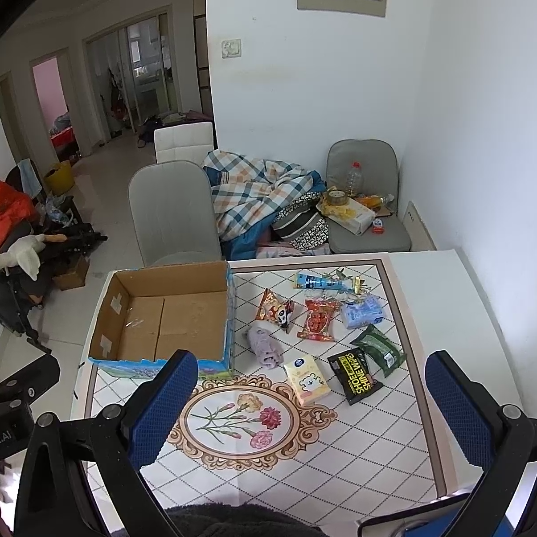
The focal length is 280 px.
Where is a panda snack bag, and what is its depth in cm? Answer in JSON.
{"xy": [275, 312], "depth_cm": 63.0}
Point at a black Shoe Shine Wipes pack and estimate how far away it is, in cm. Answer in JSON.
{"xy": [355, 375], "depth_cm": 56.3}
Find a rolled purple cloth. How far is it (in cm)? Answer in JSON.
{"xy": [264, 346], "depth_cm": 61.6}
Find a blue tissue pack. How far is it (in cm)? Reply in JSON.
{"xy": [362, 312], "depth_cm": 65.2}
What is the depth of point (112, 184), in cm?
244.7
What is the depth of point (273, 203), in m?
1.202
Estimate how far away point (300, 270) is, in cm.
77.0
